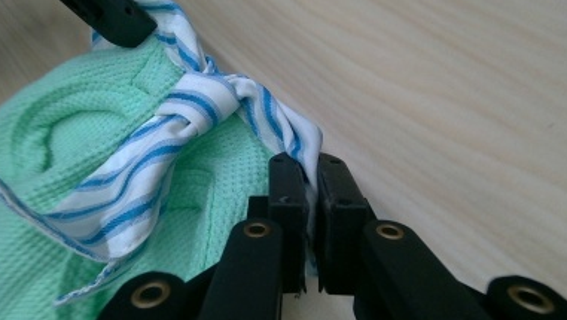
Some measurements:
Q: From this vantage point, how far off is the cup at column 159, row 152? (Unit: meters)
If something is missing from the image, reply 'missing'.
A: missing
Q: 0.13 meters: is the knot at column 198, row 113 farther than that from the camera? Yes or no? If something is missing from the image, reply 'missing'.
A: no
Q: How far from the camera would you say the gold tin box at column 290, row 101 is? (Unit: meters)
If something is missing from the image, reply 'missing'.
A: missing
